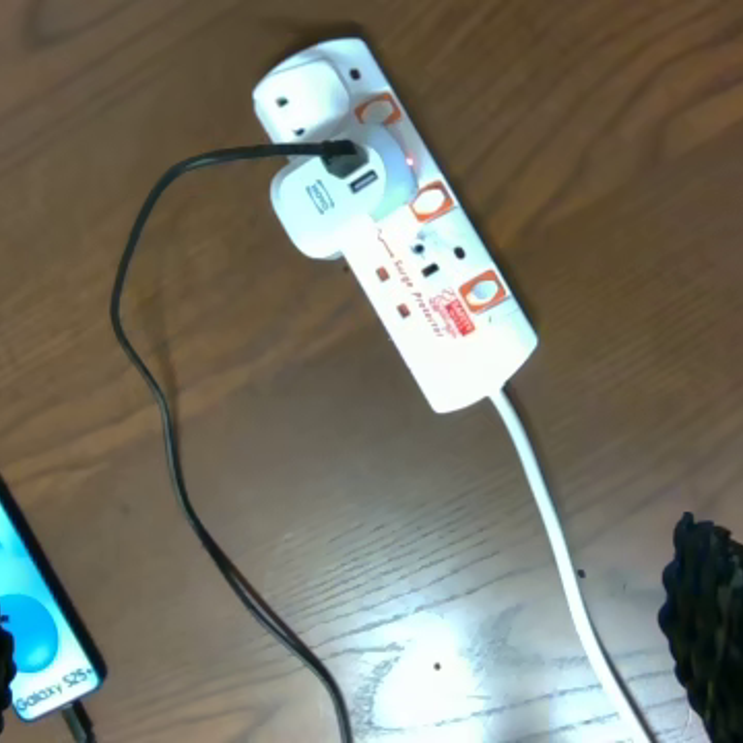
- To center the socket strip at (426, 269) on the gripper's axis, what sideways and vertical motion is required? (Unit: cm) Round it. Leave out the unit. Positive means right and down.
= [6, 3]
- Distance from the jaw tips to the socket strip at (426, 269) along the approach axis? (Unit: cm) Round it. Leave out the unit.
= 27
